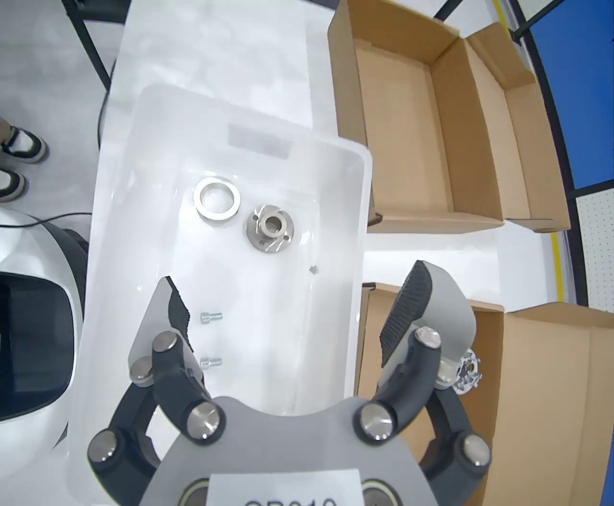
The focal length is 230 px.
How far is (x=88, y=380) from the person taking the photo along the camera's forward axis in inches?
6.33

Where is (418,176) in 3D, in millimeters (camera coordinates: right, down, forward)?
(191, -117, 362)

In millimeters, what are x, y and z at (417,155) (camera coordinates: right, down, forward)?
(193, -153, 367)

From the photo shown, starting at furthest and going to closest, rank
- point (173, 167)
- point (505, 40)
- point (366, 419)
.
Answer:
point (505, 40) → point (173, 167) → point (366, 419)

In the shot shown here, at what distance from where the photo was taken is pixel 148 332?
87mm

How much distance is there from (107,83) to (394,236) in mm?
1017

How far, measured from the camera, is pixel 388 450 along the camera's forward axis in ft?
0.170

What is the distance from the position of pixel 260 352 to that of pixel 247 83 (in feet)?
1.117

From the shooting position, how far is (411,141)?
1.201 ft

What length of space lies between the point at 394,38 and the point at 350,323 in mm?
459

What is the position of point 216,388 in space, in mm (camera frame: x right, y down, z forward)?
(-88, 148, 243)

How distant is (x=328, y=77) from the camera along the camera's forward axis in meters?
0.334

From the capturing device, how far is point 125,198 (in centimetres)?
18.7

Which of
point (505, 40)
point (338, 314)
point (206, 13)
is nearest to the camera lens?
point (338, 314)

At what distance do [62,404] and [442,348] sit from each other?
2.743 feet

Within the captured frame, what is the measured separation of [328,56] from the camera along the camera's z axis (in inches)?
13.35

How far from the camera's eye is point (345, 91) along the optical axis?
29.5 cm

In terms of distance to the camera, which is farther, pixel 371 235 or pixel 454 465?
pixel 371 235

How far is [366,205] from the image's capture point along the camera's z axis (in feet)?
0.694

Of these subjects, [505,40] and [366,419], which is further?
[505,40]

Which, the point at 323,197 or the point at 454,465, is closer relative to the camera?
the point at 454,465

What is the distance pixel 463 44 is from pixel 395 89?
0.434 feet

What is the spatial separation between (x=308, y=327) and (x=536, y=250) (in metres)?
0.559
